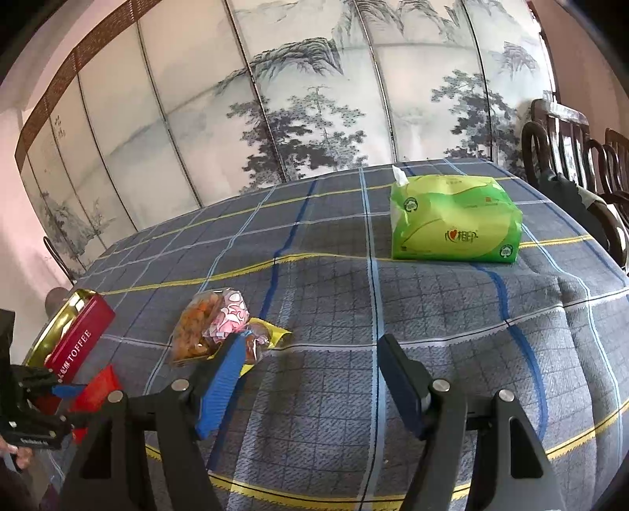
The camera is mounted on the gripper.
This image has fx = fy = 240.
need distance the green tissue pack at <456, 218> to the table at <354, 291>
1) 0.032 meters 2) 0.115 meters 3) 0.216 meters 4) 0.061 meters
2

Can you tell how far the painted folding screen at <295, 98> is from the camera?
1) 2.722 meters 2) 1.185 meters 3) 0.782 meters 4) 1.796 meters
3

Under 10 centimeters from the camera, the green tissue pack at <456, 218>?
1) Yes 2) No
2

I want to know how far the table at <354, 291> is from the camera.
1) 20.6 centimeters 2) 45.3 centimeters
1

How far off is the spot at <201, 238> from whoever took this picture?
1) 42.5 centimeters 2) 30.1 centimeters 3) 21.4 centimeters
1

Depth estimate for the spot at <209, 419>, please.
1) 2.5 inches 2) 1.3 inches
1

